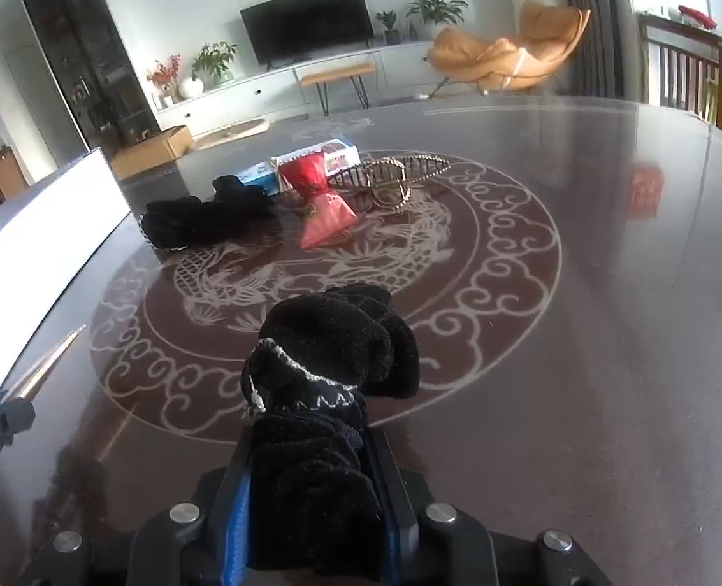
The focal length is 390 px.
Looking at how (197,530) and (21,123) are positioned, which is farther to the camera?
(21,123)

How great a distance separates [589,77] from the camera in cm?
206.7

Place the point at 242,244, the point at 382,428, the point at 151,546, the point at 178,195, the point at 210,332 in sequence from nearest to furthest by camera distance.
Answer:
the point at 151,546
the point at 382,428
the point at 210,332
the point at 242,244
the point at 178,195

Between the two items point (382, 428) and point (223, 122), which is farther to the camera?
point (223, 122)

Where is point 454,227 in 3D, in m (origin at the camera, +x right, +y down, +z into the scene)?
(0.063, -0.044, 0.255)

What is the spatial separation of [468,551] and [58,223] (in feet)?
1.54

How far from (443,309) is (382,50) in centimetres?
263.6

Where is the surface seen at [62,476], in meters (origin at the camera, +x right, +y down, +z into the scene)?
(-0.163, 0.098, 0.151)

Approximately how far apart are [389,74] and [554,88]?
120.9cm

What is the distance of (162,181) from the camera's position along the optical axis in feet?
1.68

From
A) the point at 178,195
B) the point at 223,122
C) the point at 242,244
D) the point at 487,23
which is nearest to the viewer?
the point at 242,244

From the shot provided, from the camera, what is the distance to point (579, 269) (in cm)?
20.5

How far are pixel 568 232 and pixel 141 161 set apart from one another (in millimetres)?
3017

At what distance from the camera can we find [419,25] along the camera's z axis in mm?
2307

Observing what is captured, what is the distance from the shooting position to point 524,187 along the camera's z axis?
0.29m

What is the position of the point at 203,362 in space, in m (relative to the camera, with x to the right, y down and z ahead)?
(-0.086, 0.037, 0.199)

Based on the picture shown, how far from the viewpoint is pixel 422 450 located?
0.465 feet

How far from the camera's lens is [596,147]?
13.25 inches

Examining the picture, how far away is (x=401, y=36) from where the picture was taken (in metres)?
2.37

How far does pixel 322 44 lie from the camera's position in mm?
2414

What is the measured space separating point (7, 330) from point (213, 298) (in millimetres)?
244

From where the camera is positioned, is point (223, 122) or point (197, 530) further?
point (223, 122)

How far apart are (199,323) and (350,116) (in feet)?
1.40
